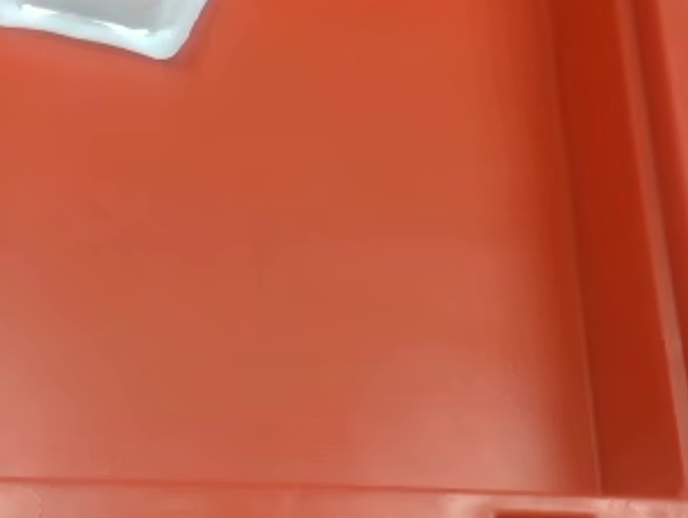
The red floor at x=263, y=281 lies at a distance from the spot at pixel x=44, y=430 of about 76 mm.
The distance of the spot at pixel x=48, y=229 from the spot at pixel x=620, y=229 is about 163 mm.
The image puts the spot at pixel x=48, y=229 at a depth of 403 mm.
The scene depth at the red floor at x=263, y=281 is 402 mm.
The spot at pixel x=461, y=167 appears at a camera distance of 429 mm.
The range from the camera to the spot at pixel x=620, y=229 is 375 mm.
The depth of the spot at pixel x=418, y=427 is 384 mm.
Measured from the camera, the spot at pixel x=44, y=430 is 373 mm away.
